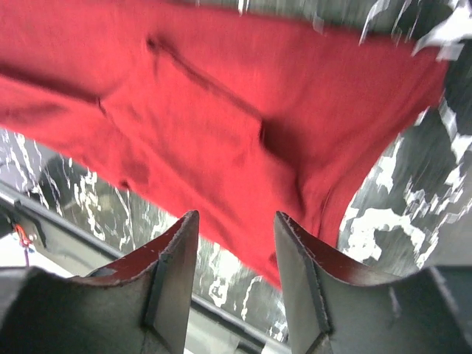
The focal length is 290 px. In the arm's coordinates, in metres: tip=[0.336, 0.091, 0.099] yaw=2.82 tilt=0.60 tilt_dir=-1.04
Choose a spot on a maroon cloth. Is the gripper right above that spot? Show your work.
Maroon cloth: pixel (230, 116)
Going straight down, the gripper lands at: (280, 167)
Gap right in the image ≈ -0.045 m
Gap up in the image ≈ 0.029 m
Image right, in the arm's axes = (cos(yaw), sin(yaw)) = (cos(2.82), sin(2.82)) = (-0.949, 0.316)
Image up, in the arm's axes = (-sin(yaw), cos(yaw)) = (-0.316, -0.949)
Move = gap right × image right + gap up × image up = -0.045 × (-0.949, 0.316) + 0.029 × (-0.316, -0.949) = (0.034, -0.042) m
New position = tip + move = (0.336, 0.091) + (0.034, -0.042) = (0.370, 0.049) m
Distance to move = √(0.034² + (-0.042)²) = 0.054 m
Lined up (within 0.02 m)? 0.054 ≥ 0.02, so no
